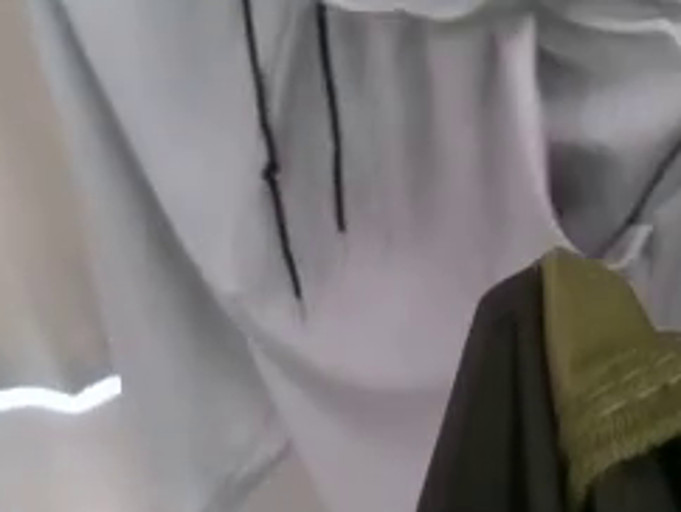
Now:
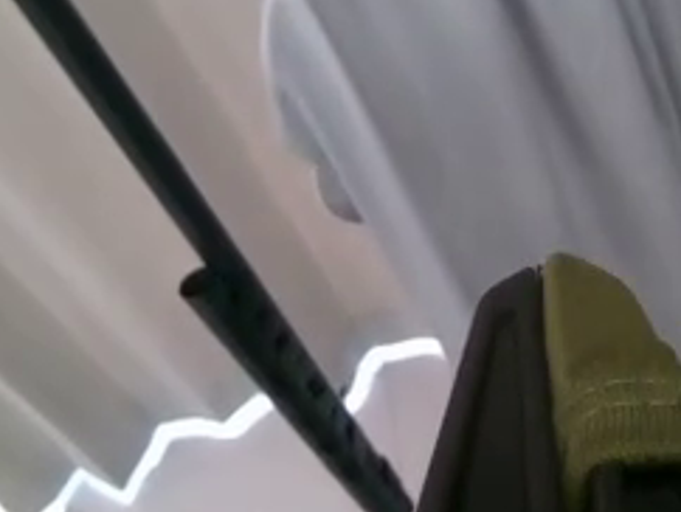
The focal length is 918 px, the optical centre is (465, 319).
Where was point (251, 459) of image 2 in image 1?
out of view
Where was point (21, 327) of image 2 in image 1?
out of view
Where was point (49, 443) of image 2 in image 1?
out of view
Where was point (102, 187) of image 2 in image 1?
out of view
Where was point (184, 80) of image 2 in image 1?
out of view
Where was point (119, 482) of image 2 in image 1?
out of view
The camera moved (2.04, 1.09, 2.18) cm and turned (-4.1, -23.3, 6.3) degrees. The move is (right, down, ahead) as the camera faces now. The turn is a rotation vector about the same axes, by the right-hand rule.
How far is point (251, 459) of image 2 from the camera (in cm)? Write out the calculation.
Same point in image 1: out of view, so can't triangulate
Estimated depth ≈ 144.6 cm
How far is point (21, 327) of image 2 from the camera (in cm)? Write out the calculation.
Same point in image 1: out of view, so can't triangulate
Estimated depth ≈ 130.8 cm
